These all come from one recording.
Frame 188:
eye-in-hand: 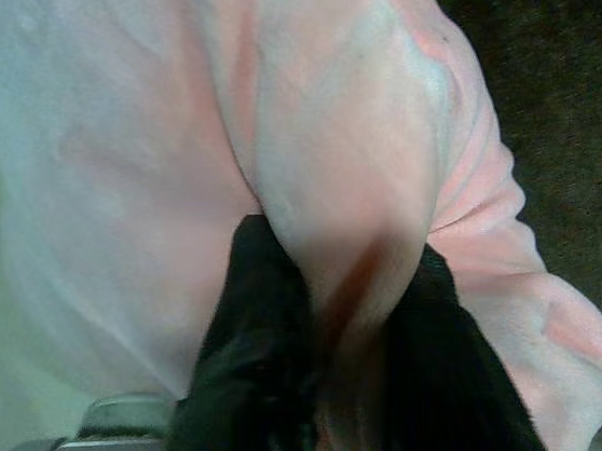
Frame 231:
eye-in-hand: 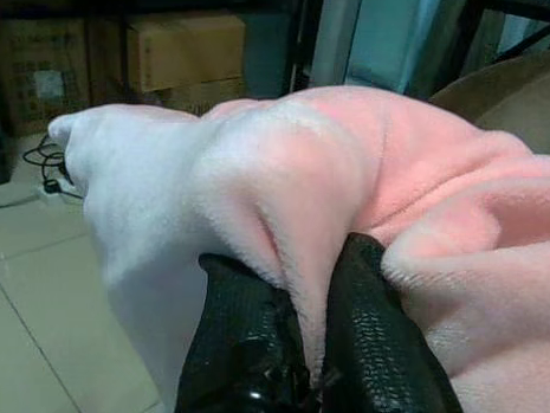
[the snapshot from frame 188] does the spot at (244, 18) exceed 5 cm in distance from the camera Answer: yes
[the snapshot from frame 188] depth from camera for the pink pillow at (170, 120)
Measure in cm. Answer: around 9.3 cm
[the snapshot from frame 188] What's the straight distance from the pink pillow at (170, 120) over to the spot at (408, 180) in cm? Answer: around 5.6 cm
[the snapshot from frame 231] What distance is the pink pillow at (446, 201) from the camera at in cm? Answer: around 9.9 cm
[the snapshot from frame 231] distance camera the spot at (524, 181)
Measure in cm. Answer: around 9.1 cm
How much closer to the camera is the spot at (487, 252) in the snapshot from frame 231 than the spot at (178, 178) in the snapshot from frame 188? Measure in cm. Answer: 2.0 cm
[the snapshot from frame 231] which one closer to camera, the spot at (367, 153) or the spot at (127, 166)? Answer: the spot at (367, 153)
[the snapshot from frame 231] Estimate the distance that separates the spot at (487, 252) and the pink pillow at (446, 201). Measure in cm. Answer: around 2.2 cm
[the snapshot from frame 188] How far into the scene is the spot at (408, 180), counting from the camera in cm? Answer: around 6.2 cm
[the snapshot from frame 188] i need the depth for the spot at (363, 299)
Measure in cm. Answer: around 6.3 cm
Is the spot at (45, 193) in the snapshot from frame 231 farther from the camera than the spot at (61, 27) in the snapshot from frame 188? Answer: yes
